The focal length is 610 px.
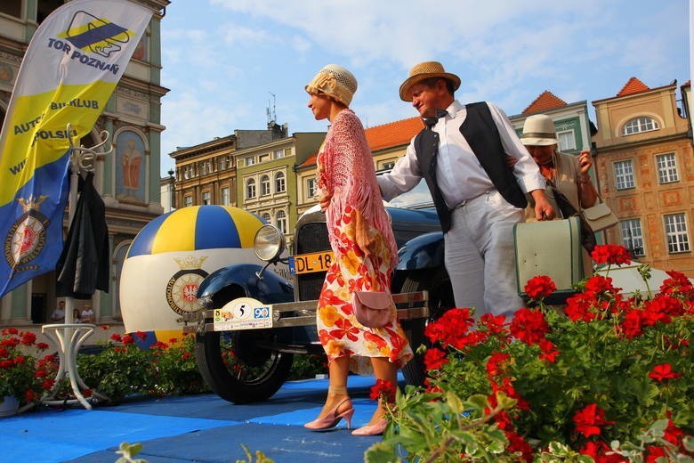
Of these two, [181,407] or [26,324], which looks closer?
[181,407]

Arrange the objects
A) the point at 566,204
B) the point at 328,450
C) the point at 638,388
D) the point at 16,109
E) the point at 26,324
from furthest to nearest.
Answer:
the point at 26,324 → the point at 16,109 → the point at 566,204 → the point at 328,450 → the point at 638,388

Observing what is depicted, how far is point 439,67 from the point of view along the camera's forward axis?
137 inches

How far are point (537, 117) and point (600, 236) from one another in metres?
32.4

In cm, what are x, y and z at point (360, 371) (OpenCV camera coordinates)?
(8, 81, 349)

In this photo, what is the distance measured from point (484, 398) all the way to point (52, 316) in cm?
2770

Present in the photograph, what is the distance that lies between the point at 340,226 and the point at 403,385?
2.35 metres

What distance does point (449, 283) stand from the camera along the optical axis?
4305mm

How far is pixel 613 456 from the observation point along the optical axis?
1633 millimetres

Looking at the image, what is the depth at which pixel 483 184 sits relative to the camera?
3.33 m

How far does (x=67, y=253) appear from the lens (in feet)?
19.0

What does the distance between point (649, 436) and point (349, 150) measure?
2099 mm

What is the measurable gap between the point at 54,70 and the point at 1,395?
331 centimetres

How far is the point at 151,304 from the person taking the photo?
28.8 ft

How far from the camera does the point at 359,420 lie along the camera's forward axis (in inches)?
139

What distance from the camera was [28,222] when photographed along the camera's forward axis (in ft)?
18.7

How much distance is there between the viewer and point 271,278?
5.11m

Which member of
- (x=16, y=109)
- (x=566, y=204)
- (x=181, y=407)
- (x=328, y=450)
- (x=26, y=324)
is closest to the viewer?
(x=328, y=450)

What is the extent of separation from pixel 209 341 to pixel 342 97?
7.93 ft

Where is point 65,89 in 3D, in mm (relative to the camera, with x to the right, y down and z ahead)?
(-2940, -1482, 6348)

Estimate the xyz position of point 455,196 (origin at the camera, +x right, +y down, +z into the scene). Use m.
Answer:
(0.60, -0.20, 3.40)

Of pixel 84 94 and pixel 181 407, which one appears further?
pixel 84 94

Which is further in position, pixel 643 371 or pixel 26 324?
pixel 26 324
